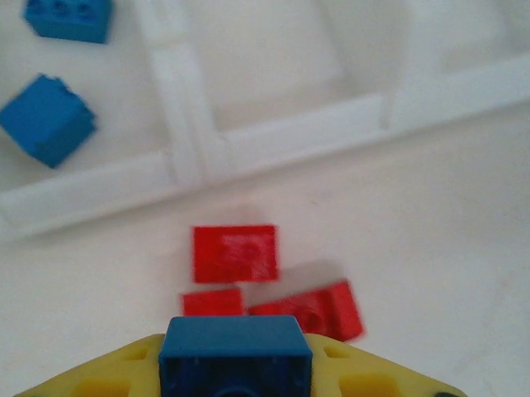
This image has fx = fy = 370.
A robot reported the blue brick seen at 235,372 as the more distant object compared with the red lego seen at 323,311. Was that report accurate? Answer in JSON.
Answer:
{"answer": "no"}
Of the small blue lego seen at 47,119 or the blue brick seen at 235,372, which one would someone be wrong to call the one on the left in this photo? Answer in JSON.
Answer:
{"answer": "the blue brick"}
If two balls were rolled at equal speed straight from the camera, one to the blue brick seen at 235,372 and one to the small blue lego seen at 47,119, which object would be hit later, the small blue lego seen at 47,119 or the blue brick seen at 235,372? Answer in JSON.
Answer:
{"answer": "the small blue lego"}
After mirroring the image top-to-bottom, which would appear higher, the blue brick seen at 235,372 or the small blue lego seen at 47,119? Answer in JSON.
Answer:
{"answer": "the blue brick"}
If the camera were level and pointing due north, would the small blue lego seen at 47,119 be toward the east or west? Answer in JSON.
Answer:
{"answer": "west"}
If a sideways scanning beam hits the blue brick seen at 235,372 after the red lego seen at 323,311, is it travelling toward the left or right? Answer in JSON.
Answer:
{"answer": "left"}
